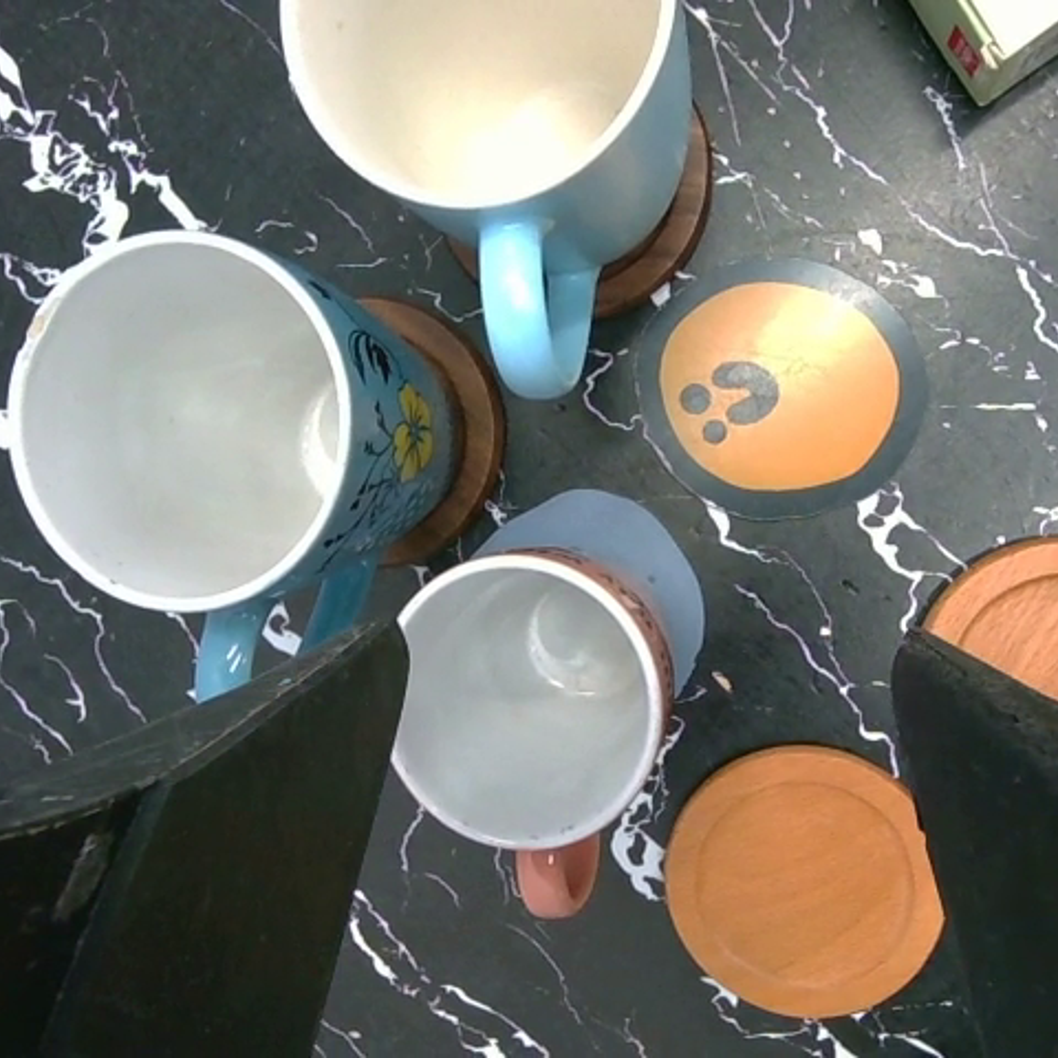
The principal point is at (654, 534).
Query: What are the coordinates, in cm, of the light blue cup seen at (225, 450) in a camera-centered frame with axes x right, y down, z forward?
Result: (-12.5, -2.5, 25.1)
